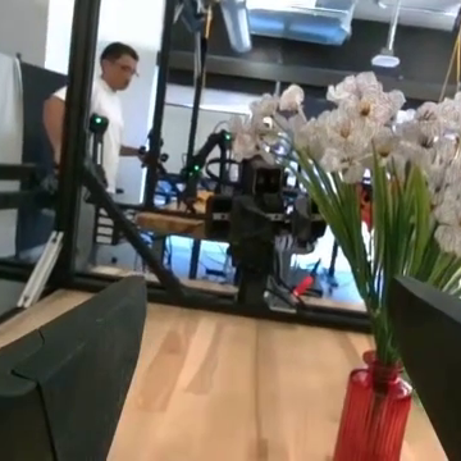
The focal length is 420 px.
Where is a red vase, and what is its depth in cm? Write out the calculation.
Pixel: (380, 392)
Endpoints: (345, 404), (407, 417)
Span in the image = sqrt((407 - 345)**2 + (417 - 404)**2) = 63 px
Actual span ~ 4.9 cm
Depth = focal length * actual span / span in the image = 420 * 4.9 / 63 = 32.7 cm
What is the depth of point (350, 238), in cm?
31.7
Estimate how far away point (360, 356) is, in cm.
64.7
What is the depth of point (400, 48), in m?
4.357
